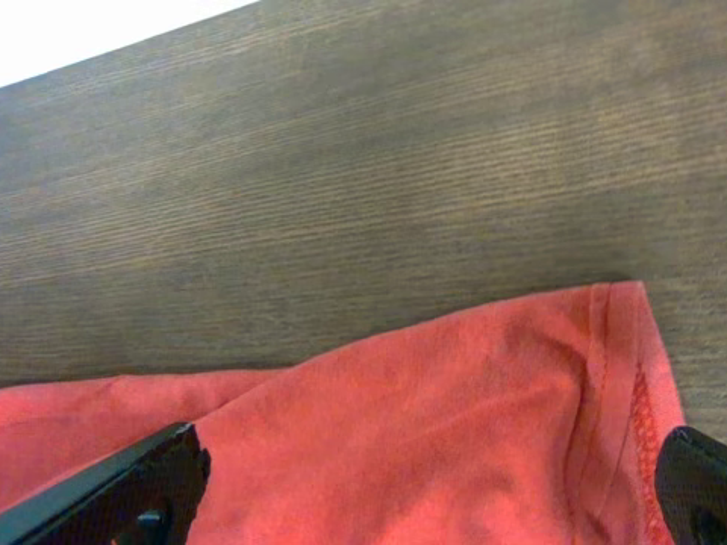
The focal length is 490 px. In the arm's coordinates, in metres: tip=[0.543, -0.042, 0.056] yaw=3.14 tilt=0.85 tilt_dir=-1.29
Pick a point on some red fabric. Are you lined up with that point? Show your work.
Red fabric: at (470, 430)
Where the gripper would land if it went straight down: (491, 457)
Gap right in the image ≈ -0.006 m
Gap up in the image ≈ 0.008 m
Image right, in the arm's axes = (cos(yaw), sin(yaw)) = (cos(3.14), sin(3.14)) = (-1.000, 0.002)
Image up, in the arm's axes = (-sin(yaw), cos(yaw)) = (-0.002, -1.000)
Move = gap right · image right + gap up · image up = -0.006 · (-1.000, 0.002) + 0.008 · (-0.002, -1.000) = (0.006, -0.008) m
Goal = tip + move = (0.543, -0.042) + (0.006, -0.008) = (0.549, -0.050) m
Distance to move = √(0.006² + (-0.008)²) = 0.010 m
Lined up (within 0.02 m)? 0.010 < 0.02, so yes
